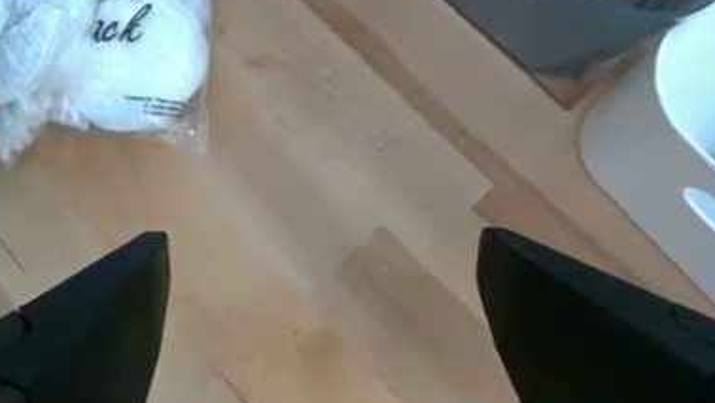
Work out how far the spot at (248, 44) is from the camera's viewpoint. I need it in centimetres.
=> Roughly 26.4 cm
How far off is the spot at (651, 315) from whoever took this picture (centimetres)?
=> Roughly 8.1 cm
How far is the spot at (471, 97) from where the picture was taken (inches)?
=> Roughly 10.4 in
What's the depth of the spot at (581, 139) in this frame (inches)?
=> Roughly 10.2 in
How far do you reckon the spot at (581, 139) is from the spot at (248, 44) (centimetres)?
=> Roughly 14.4 cm
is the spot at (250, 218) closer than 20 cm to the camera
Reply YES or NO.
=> NO
